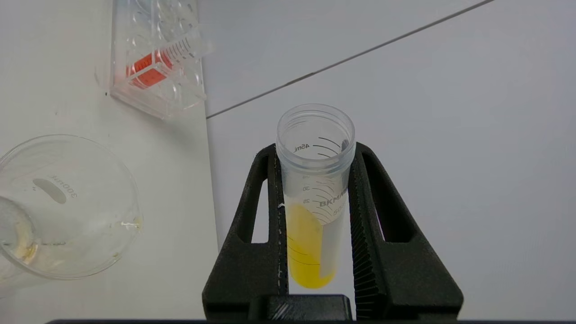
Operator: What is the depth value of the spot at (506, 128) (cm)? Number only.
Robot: 32.0
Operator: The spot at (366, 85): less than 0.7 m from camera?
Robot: Yes
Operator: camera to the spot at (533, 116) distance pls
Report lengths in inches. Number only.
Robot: 12.3
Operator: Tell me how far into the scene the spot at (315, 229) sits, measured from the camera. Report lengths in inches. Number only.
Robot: 5.1
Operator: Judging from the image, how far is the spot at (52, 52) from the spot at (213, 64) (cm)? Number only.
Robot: 27.0
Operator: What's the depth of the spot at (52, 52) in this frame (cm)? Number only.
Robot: 27.9
